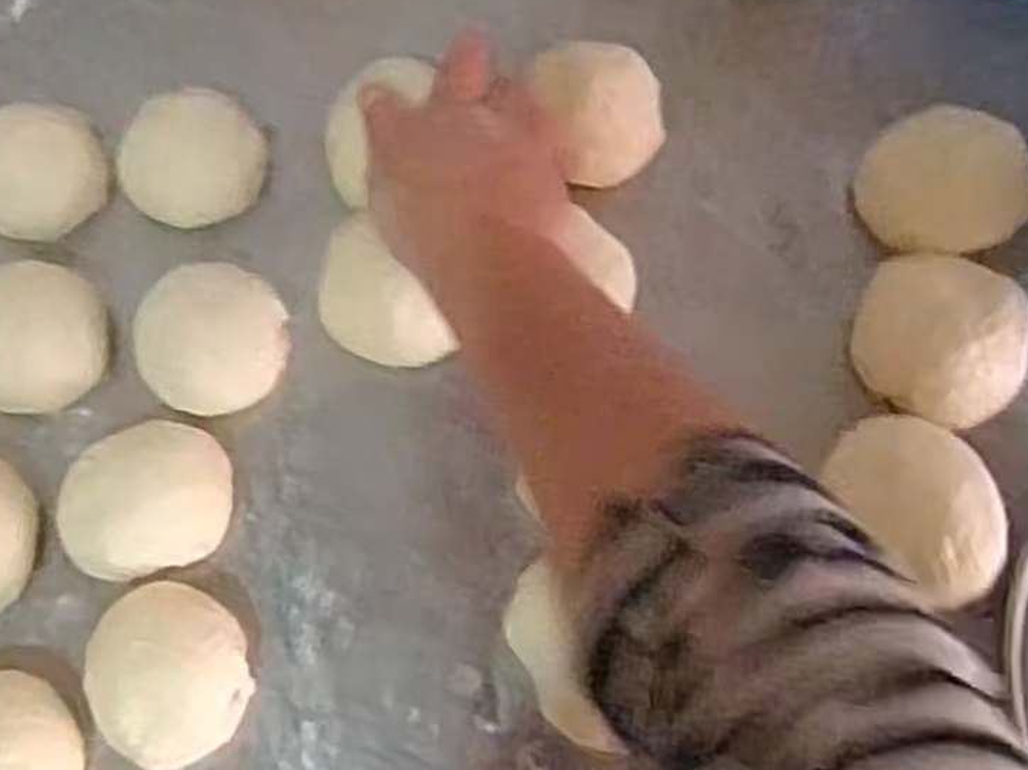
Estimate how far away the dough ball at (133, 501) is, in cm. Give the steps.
Endpoints: (56, 503), (234, 503)
True size ≈ 7.5 cm
Size in the image = 234 − 56 = 178 px
Focal length ≈ 1120 px
Distance = focal length × true size / size in the image = 1120 × 7.5 / 178 = 47.2 cm
